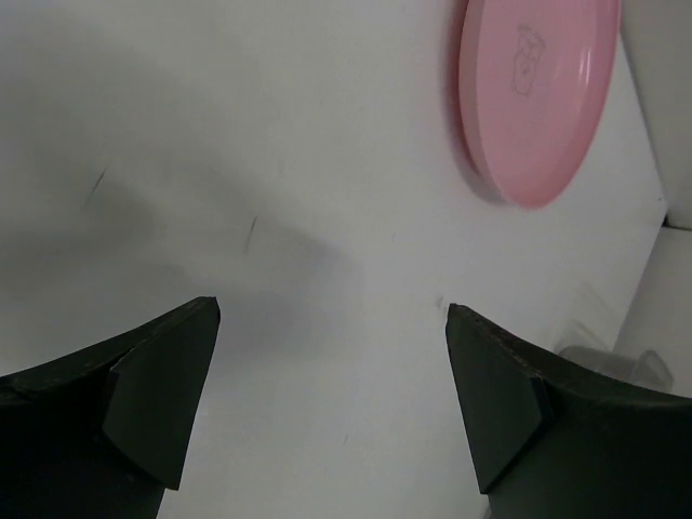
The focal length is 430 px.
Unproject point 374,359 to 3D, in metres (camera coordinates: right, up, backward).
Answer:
(0.019, -0.062, -0.276)

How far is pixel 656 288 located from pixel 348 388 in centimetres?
72.2

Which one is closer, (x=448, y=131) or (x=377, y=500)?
(x=448, y=131)

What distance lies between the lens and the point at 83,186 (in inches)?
5.67

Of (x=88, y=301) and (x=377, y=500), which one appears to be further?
(x=377, y=500)

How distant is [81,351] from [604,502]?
10.4 centimetres

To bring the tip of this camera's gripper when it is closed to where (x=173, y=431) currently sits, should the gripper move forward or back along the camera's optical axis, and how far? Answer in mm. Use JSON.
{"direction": "back", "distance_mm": 35}

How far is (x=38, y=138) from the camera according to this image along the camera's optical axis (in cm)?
13.2

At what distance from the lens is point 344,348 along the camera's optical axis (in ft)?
0.835

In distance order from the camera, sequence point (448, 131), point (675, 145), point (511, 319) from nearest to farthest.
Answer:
point (448, 131) → point (511, 319) → point (675, 145)

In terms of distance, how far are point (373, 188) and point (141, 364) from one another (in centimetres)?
16.9

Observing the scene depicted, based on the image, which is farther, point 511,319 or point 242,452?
point 511,319

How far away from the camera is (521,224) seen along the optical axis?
14.47 inches

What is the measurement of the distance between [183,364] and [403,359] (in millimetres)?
202

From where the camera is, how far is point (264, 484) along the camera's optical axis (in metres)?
0.240

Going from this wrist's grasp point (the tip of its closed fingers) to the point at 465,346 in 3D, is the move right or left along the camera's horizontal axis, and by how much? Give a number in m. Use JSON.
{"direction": "right", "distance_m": 0.041}

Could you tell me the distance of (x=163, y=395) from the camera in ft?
0.356

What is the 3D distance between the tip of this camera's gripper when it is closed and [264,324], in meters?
0.072

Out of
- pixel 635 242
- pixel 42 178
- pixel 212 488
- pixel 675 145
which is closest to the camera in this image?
pixel 42 178

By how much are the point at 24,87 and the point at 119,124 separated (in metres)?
0.027

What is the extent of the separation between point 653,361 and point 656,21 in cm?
34.0

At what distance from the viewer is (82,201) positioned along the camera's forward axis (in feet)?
0.477

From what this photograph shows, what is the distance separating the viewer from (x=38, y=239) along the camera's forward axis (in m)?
0.140

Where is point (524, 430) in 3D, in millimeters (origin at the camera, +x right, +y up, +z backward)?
(35, -33, -83)

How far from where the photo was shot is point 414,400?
0.323 meters

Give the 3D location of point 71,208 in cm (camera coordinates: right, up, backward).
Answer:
(-9.4, 1.9, -14.4)

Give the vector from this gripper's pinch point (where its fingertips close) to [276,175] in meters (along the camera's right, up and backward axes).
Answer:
(-0.026, 0.057, -0.045)
